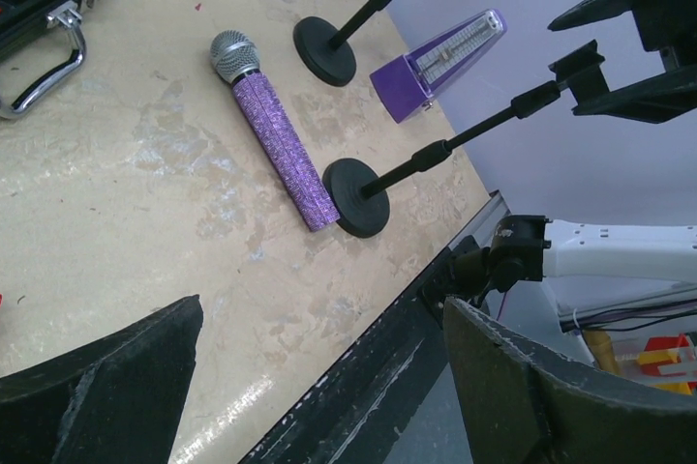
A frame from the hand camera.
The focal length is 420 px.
- Not the length, the width: how wide is the purple metronome?
- 7.0 cm
- Length of the straight line joining the purple metronome @ [410, 81] and the glittery purple microphone @ [233, 53]?
- 31.1 cm
- What is the real-world size of the purple metronome at its longest?
- 20.6 cm
- How far off is the purple metronome from whoever took this picture?
- 65.0 cm
